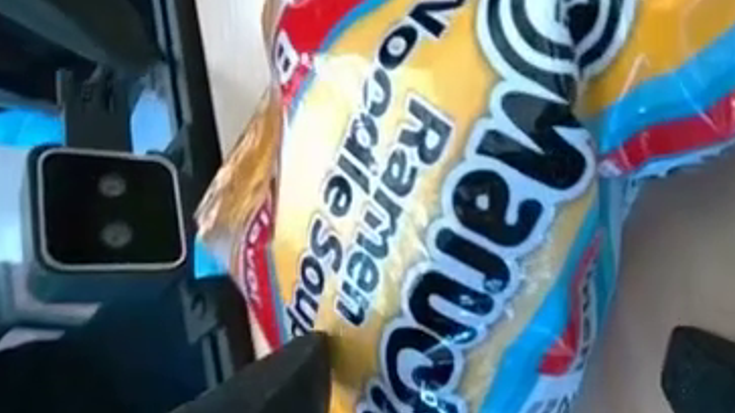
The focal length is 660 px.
Prompt: Who's farther from the camera here, the spot at (x=94, y=306) or the spot at (x=687, y=213)?
Response: The spot at (x=94, y=306).

Prompt: Who's farther from the camera here, the spot at (x=681, y=59) or the spot at (x=697, y=359)?
Response: The spot at (x=697, y=359).

Prompt: Who's farther from the camera here, the spot at (x=456, y=314) or the spot at (x=175, y=391)?
Response: The spot at (x=175, y=391).

